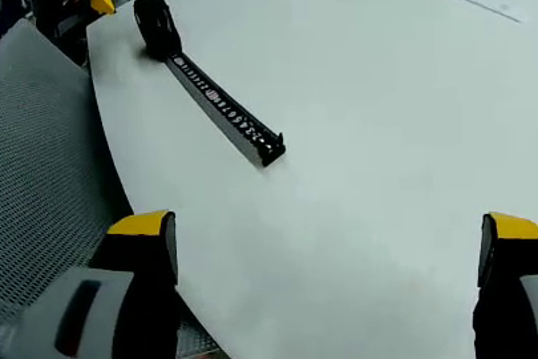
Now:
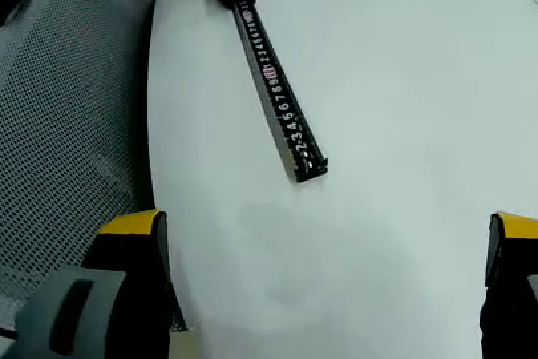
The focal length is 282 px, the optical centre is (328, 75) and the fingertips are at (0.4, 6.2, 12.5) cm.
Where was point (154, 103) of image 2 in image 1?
[113, 141]
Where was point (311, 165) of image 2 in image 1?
[270, 146]
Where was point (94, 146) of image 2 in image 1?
[68, 195]
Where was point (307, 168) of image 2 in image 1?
[268, 150]
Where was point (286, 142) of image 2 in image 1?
[243, 138]
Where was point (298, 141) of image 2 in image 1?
[253, 134]
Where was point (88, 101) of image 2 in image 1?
[54, 158]
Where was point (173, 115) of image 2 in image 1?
[135, 151]
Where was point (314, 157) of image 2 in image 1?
[270, 139]
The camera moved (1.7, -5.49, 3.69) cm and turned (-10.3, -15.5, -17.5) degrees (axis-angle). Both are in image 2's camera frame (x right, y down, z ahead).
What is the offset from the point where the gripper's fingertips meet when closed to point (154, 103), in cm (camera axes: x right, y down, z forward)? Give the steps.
Match in image 1: (113, 141)
Lens distortion: too large to triangulate
Depth by eye ~ 23.9 cm
Right of the camera ~ -17.1 cm
Down from the camera ~ 2.7 cm
Offset = (right, down, depth) - fingertips = (-17.1, 2.7, 23.9) - (0.4, 6.2, 12.5) = (-17.5, -3.5, 11.4) cm
Between the fingers? no
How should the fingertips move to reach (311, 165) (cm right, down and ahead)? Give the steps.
Match in image 1: (270, 146)
Lens distortion: small
Without the rotation = (270, 146) rotated by (10.3, 15.5, 17.5) degrees = (336, 85)
Parallax in y = 85 - 165 = -80 px
Pixels from centre = 85 - 75 = 10 px
Depth = (focal length * move down - pixels from centre * move ahead) / parallax = (282 * (-5.49) - 10 * 3.69) / (-80) = (-1548.18 - 36.9) / (-80) = -1585.08 / (-80) = 19.8 cm
Right of the camera ~ -1.2 cm
Down from the camera ~ 6.6 cm
Offset = (right, down, depth) - fingertips = (-1.2, 6.6, 19.8) - (0.4, 6.2, 12.5) = (-1.6, 0.4, 7.3) cm
Between the fingers? no
